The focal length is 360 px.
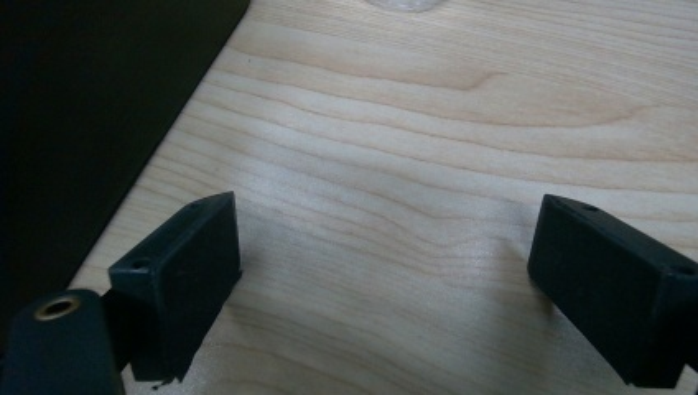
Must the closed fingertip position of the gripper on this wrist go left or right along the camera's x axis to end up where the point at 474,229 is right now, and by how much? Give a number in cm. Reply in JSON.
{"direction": "right", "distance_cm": 2.8}

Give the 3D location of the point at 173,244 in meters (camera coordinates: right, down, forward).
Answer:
(-0.032, 0.009, 0.065)

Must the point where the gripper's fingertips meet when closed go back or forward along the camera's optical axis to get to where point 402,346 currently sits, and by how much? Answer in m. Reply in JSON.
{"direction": "back", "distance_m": 0.021}

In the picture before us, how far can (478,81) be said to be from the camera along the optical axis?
0.433ft

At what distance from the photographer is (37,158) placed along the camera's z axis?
0.264ft

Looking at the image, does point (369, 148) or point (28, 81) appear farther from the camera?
point (369, 148)

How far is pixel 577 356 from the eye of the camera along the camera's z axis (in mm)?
89

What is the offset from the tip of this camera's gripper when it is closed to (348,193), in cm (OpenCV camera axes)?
(-0.9, -0.8, -0.1)

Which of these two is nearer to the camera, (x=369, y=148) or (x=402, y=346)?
(x=402, y=346)

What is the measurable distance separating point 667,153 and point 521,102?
0.048 m

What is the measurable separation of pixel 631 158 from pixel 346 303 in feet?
0.339

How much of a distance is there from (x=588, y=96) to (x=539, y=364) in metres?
0.096

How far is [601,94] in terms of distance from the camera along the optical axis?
0.128m

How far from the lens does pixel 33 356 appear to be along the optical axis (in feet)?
0.151

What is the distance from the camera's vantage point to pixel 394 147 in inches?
4.69

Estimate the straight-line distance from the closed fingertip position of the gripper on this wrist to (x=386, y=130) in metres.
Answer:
0.031

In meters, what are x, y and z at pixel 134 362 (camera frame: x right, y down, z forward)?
(-0.037, 0.029, 0.061)

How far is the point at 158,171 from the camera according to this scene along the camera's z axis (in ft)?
0.379

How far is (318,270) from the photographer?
0.329 ft

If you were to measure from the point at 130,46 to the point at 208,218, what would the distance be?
0.199 ft

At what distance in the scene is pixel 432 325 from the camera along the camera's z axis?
3.67 inches

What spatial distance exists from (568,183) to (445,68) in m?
0.060

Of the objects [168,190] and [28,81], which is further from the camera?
[168,190]

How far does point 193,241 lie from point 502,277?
0.080m

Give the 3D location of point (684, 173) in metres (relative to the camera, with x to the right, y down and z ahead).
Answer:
(0.107, -0.007, 0.113)

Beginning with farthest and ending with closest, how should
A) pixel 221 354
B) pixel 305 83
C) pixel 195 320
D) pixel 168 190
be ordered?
pixel 305 83 → pixel 168 190 → pixel 221 354 → pixel 195 320

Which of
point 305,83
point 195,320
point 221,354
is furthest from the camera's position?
point 305,83
